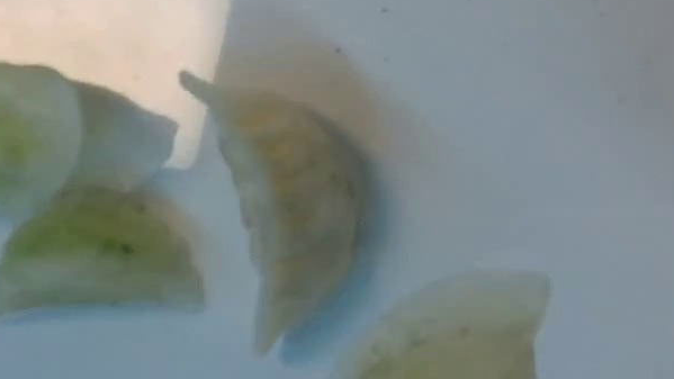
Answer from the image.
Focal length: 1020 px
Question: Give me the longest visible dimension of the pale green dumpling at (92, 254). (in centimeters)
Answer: 4 cm

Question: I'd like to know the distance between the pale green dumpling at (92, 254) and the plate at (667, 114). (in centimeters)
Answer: 13 cm

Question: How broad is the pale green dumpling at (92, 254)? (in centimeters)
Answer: 3 cm

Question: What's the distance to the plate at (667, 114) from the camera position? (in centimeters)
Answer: 21 cm

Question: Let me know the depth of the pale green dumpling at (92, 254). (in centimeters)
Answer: 22 cm

